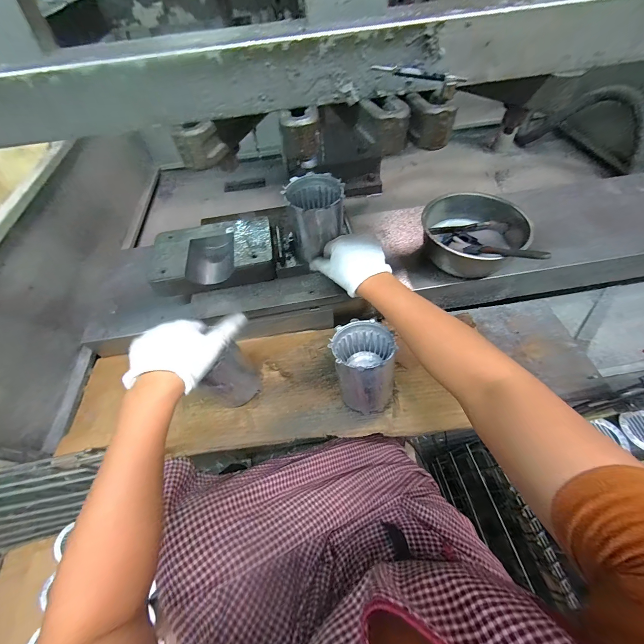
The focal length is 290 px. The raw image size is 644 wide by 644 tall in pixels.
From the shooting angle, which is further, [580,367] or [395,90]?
[580,367]

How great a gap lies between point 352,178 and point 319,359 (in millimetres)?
644

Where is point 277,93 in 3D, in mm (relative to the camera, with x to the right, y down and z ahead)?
(-32, -168, 213)

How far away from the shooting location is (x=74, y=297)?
2.000 ft

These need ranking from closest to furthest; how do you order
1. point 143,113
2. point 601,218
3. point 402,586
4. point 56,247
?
point 143,113 < point 402,586 < point 56,247 < point 601,218

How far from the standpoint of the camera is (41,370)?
0.512 meters

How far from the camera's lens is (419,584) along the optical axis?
267 millimetres

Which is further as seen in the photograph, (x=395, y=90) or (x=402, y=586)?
(x=402, y=586)

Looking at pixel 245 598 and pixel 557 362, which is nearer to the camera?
pixel 245 598

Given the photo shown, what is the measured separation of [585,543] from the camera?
0.649 ft

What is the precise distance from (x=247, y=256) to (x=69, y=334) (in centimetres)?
41.0

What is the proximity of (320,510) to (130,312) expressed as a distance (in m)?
0.494

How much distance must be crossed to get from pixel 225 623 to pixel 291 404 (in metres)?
0.263

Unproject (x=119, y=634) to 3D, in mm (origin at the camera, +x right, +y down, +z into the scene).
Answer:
(-156, 242, 224)

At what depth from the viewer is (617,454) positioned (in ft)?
0.778

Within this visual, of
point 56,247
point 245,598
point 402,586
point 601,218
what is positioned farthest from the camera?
point 601,218

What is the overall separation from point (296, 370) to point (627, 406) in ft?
1.747

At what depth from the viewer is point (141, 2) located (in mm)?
391

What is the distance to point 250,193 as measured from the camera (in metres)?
0.938

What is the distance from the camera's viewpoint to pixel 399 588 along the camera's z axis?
27.2 cm

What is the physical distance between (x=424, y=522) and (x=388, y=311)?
351 millimetres

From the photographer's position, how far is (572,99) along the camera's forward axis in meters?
0.920

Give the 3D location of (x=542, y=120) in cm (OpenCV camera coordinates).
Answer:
(77.2, -70.6, 101.4)
